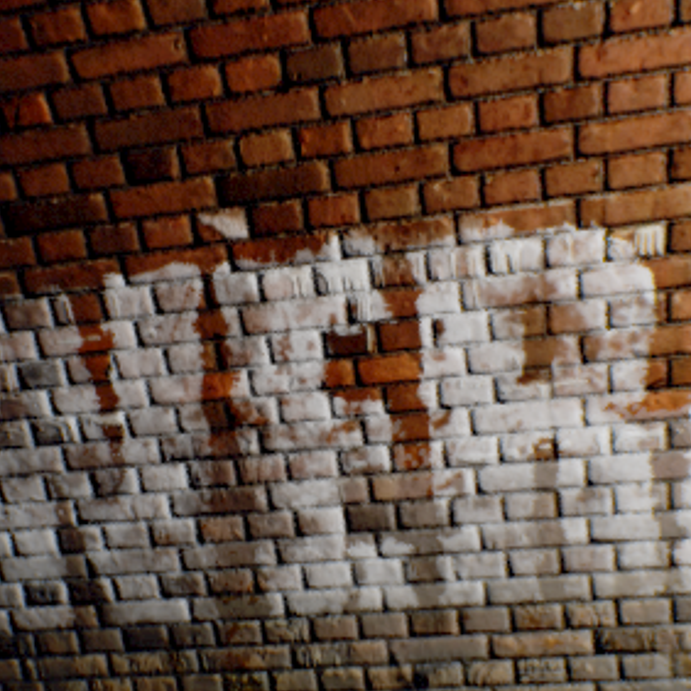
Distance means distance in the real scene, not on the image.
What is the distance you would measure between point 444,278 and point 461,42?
0.60 meters

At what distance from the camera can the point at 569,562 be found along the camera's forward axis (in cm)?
238

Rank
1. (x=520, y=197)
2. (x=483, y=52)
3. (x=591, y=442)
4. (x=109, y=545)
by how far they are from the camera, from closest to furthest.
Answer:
1. (x=483, y=52)
2. (x=520, y=197)
3. (x=591, y=442)
4. (x=109, y=545)

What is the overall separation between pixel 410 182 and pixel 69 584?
5.46 feet

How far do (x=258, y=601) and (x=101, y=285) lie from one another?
3.63 feet

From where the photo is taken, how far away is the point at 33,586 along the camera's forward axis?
250 centimetres

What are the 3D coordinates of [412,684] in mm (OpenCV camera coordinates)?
(211, 1095, 2494)

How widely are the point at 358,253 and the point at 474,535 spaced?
36.1 inches

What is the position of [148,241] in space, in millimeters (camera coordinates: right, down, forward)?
(-562, -290, 2194)

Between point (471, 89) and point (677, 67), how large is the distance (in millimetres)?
491

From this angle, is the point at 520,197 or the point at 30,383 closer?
the point at 520,197

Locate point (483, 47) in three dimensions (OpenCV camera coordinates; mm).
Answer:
(333, -726, 1989)

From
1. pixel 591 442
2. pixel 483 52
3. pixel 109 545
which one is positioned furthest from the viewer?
pixel 109 545

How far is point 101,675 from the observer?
2.55m

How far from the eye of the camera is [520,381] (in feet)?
7.42

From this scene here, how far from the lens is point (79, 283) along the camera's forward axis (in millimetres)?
2240

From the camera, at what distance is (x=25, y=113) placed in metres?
2.07

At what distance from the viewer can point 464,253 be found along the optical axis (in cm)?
217

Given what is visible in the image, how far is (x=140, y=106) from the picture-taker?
6.76 feet

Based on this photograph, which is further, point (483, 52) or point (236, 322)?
point (236, 322)

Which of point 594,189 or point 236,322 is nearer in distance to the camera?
point 594,189

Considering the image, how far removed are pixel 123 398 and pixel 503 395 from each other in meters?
1.12

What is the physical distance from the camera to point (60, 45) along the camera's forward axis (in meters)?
1.98
